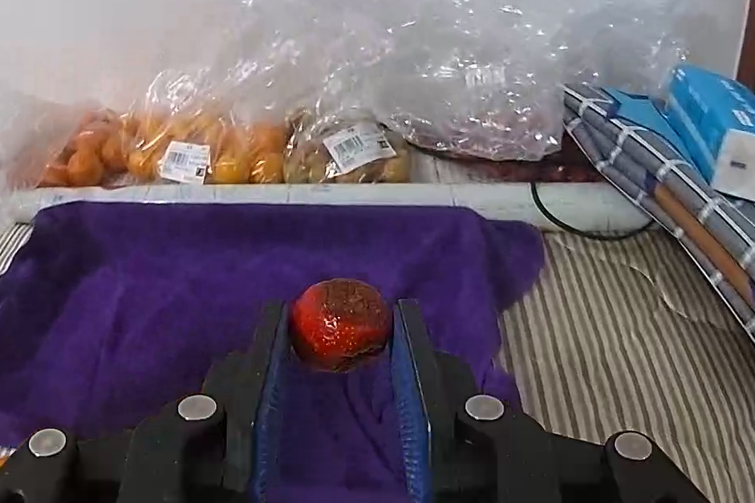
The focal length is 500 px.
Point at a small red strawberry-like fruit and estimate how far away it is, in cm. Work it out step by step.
Position in the image: (341, 321)
Edge pixels: (340, 278), (340, 371)
Apparent size = 371 - 278 = 93 px
Actual size ≈ 2.2 cm
Depth = focal length · actual size / apparent size = 500 · 2.2 / 93 = 11.8 cm
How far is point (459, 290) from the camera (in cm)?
29.6
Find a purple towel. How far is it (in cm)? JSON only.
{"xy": [114, 310], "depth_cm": 32.8}
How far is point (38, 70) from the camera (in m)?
0.50
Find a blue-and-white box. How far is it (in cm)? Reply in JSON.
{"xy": [747, 154], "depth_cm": 28.4}
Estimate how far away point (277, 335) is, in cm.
10.2
